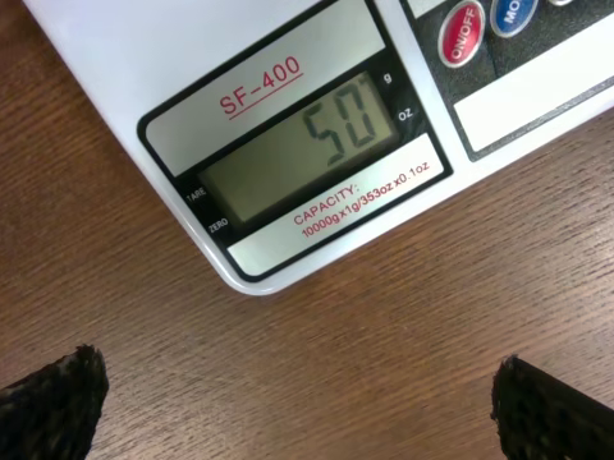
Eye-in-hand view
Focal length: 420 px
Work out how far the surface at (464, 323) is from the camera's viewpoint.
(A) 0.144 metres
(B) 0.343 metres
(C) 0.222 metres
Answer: (A)
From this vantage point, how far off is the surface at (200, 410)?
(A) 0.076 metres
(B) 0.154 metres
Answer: (B)
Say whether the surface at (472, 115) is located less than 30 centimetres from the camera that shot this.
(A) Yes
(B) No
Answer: (A)
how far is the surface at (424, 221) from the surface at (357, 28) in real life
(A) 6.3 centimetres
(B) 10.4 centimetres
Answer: (A)
